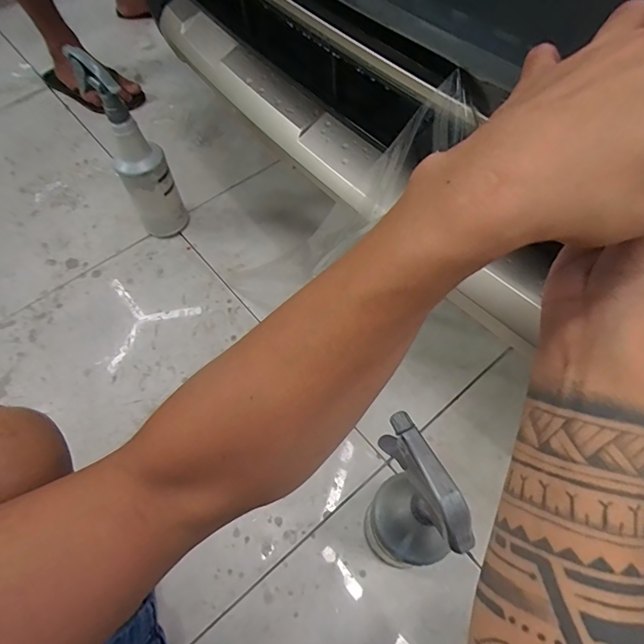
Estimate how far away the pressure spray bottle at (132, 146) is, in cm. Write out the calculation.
Opposite edges: (76, 46), (172, 236)
Real size ≈ 36.2 cm
Size in pixels = √((172 - 76)² + (236 - 46)²) = 213 px
Focal length ≈ 450 px
Depth = focal length × real size / size in pixels = 450 × 36.2 / 213 = 76.5 cm
